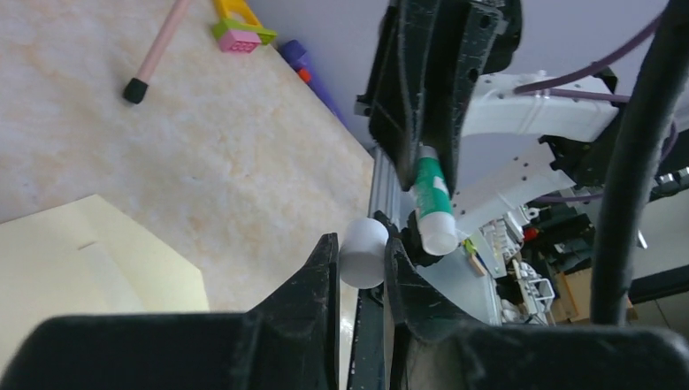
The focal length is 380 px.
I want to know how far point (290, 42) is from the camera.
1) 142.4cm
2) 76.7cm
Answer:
2) 76.7cm
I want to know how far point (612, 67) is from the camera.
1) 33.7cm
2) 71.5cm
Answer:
2) 71.5cm
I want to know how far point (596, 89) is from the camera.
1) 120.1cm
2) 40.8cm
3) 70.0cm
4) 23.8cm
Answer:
2) 40.8cm
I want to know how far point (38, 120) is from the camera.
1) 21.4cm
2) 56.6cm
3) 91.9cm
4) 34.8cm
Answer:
4) 34.8cm
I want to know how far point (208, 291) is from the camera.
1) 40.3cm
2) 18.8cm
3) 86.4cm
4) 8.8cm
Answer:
1) 40.3cm
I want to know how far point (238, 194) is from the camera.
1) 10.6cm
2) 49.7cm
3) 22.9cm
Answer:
2) 49.7cm
